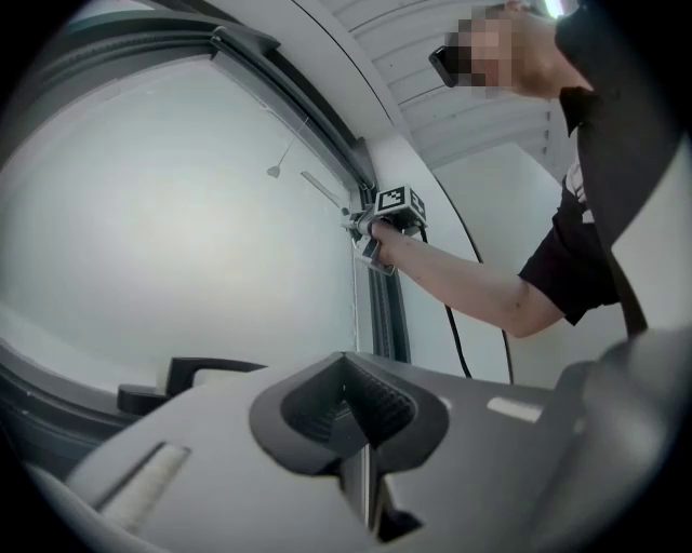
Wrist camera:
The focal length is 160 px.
Which one's nearer, the squeegee at (323, 194) or the point at (331, 396)?

The point at (331, 396)

Say how far the squeegee at (323, 194) is from the point at (369, 215). Use mm.

265 mm

Of the two, the point at (317, 140) and the point at (254, 185), which is closest to the camera?

The point at (254, 185)

